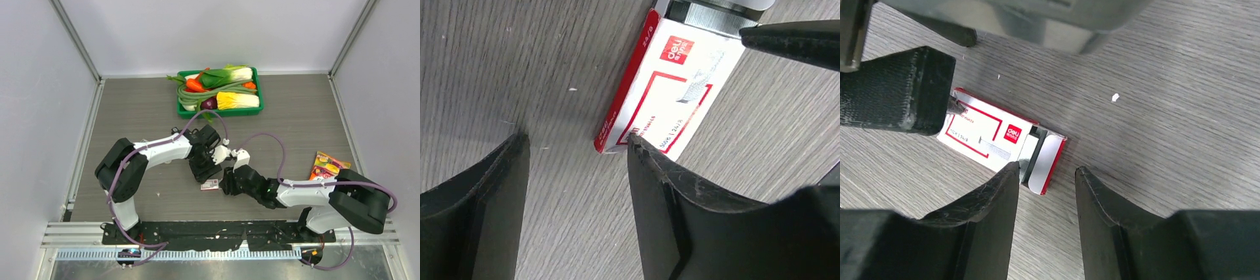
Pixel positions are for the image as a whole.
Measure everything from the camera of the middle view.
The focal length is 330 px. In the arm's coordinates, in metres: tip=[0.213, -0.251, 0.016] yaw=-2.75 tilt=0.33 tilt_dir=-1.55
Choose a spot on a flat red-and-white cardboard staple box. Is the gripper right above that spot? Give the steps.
Flat red-and-white cardboard staple box: at (676, 78)
Where the gripper would land: (575, 132)
Offset right in the image ~ 0.039 m
Offset up in the image ~ 0.034 m
Image right, in the arm's axes = (cos(yaw), sin(yaw)) = (cos(-2.75), sin(-2.75)) = (-0.924, -0.382)
Image up, in the arm's axes = (-sin(yaw), cos(yaw)) = (0.382, -0.924)
Move = offset right * image right + offset up * image up = 0.039 * (-0.924, -0.382) + 0.034 * (0.382, -0.924) = (-0.023, -0.046) m
New position = tip + move = (0.213, -0.251) + (-0.023, -0.046) = (0.190, -0.297) m
Length of the move = sqrt((-0.023)**2 + (-0.046)**2) = 0.051 m
Lined up (within 0.02 m)? 0.051 >= 0.02, so no
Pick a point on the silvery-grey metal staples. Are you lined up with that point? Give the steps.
Silvery-grey metal staples: at (708, 19)
Where the gripper would land: (575, 132)
Offset right in the image ~ 0.047 m
Offset up in the image ~ 0.058 m
Image right, in the arm's axes = (cos(yaw), sin(yaw)) = (cos(-2.75), sin(-2.75)) = (-0.924, -0.382)
Image up, in the arm's axes = (-sin(yaw), cos(yaw)) = (0.382, -0.924)
Move = offset right * image right + offset up * image up = 0.047 * (-0.924, -0.382) + 0.058 * (0.382, -0.924) = (-0.021, -0.072) m
New position = tip + move = (0.213, -0.251) + (-0.021, -0.072) = (0.192, -0.323) m
Length of the move = sqrt((-0.021)**2 + (-0.072)**2) = 0.075 m
Lined up (within 0.02 m)? 0.075 >= 0.02, so no
